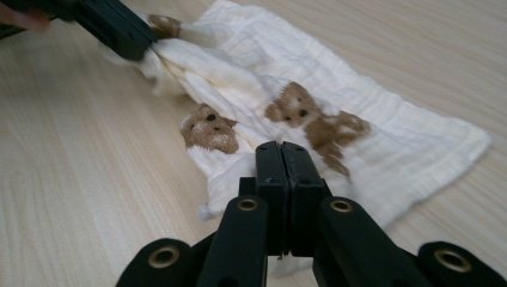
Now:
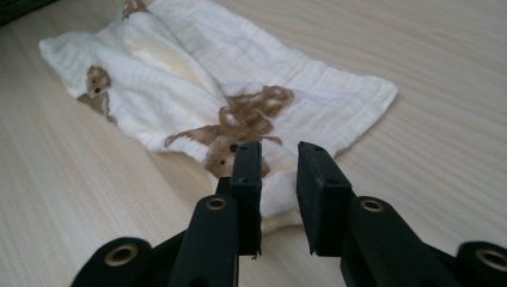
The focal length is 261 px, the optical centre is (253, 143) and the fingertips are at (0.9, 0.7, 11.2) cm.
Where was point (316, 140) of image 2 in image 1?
[388, 183]
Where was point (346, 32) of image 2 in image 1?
[423, 63]
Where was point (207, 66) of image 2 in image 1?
[270, 84]
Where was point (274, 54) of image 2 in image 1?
[343, 79]
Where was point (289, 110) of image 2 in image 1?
[363, 143]
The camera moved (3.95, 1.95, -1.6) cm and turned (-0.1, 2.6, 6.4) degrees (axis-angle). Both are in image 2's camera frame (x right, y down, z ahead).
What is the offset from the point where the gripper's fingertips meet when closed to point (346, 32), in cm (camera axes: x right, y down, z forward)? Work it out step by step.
Match in image 1: (423, 63)
Lens distortion: small
With the camera's turn undone = (423, 63) rotated by (0.1, -2.6, -6.4) degrees = (397, 47)
Parallax in x = 397 - 346 = 51 px
Pixels from centre = 397 - 253 = 144 px
Depth = (focal length * move right - pixels from centre * move ahead) / parallax = (261 * 3.95 - 144 * (-1.6)) / 51 = (1030.95 - (-230.4)) / 51 = 1261.35 / 51 = 24.7 cm
Right of the camera = (x - centre x) * depth / focal length = (346 - 253) * 24.7 / 261 = 8.8 cm
Down from the camera = (y - centre y) * depth / focal length = (32 - 143) * 24.7 / 261 = -10.5 cm
From the fingertips = (right, down, depth) - fingertips = (8.8, -10.5, 24.7) - (0.9, 0.7, 11.2) = (7.9, -11.2, 13.5) cm
Would closing now pinch that exact spot? no
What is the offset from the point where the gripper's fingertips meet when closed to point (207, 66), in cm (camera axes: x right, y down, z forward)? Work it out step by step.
Match in image 1: (270, 84)
Lens distortion: small
With the camera's turn undone = (270, 84) rotated by (0.1, -2.6, -6.4) degrees = (251, 83)
Parallax in x = 251 - 207 = 44 px
Pixels from centre = 251 - 253 = -2 px
Depth = (focal length * move right - pixels from centre * move ahead) / parallax = (261 * 3.95 - (-2) * (-1.6)) / 44 = (1030.95 - 3.2) / 44 = 1027.75 / 44 = 23.4 cm
Right of the camera = (x - centre x) * depth / focal length = (207 - 253) * 23.4 / 261 = -4.1 cm
Down from the camera = (y - centre y) * depth / focal length = (66 - 143) * 23.4 / 261 = -6.9 cm
From the fingertips = (right, down, depth) - fingertips = (-4.1, -6.9, 23.4) - (0.9, 0.7, 11.2) = (-5.0, -7.6, 12.2) cm
Would closing now pinch that exact spot? no
